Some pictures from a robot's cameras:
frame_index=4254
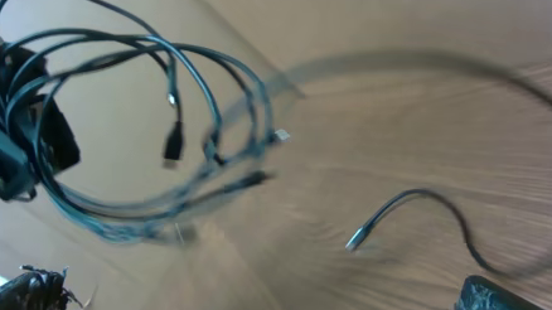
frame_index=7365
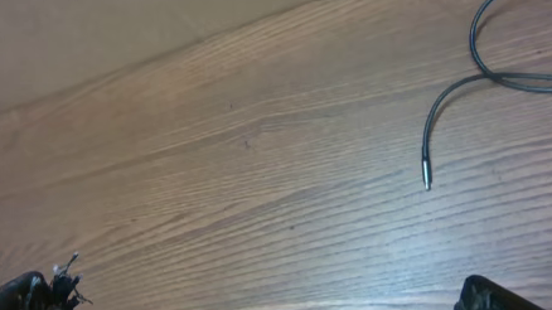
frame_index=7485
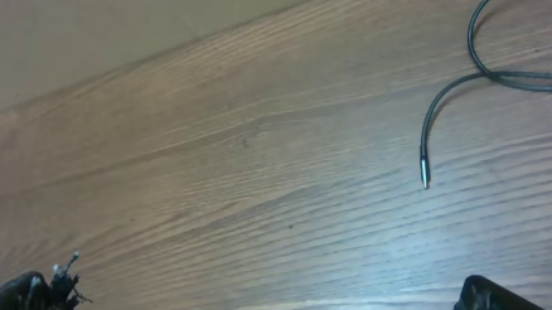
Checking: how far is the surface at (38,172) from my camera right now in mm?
637 millimetres
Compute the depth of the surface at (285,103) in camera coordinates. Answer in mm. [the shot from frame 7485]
515 millimetres
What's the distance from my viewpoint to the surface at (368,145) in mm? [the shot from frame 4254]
611 millimetres
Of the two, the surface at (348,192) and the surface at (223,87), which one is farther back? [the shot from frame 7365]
The surface at (223,87)
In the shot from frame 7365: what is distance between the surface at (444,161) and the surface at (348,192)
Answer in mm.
103 millimetres
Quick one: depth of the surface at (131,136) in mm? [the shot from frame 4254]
943 millimetres
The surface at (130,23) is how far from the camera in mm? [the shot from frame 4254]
948 millimetres
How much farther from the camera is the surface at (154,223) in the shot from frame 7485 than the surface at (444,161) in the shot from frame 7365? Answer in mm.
100 millimetres
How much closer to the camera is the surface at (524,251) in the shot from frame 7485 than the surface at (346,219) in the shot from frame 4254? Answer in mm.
159 millimetres
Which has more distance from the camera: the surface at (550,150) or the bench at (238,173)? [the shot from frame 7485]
The bench at (238,173)
